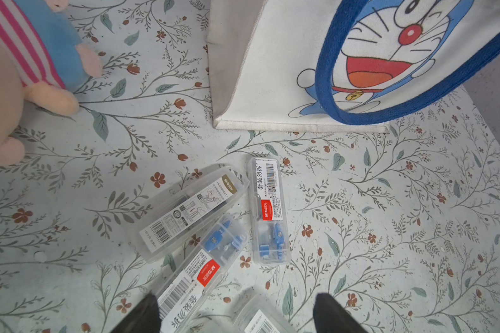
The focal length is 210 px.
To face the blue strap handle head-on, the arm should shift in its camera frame up.
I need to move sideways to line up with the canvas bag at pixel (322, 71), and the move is 0.07 m right.
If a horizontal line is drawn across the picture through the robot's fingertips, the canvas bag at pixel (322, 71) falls above it.
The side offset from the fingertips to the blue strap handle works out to 0.07 m right.
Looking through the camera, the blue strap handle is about 0.16 m away.
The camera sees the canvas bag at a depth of 0.18 m.
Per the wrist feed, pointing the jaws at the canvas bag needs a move up.
